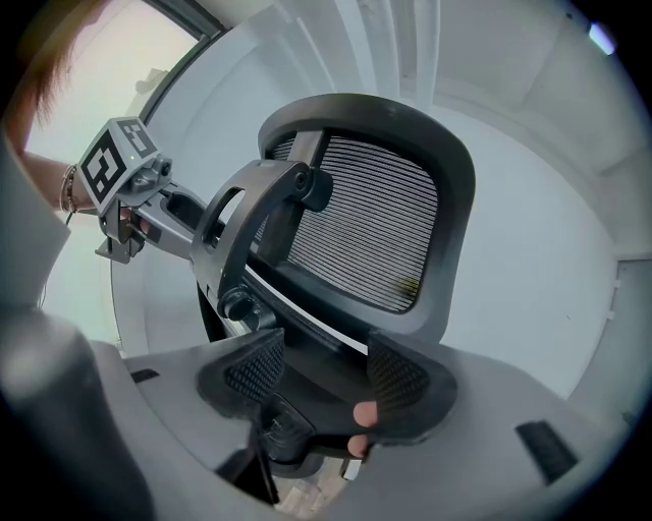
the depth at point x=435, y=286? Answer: 4.1 inches.
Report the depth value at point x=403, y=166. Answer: 4.2 inches.
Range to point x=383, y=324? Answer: 4.1 inches.
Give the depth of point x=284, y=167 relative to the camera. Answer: 4.0 inches.
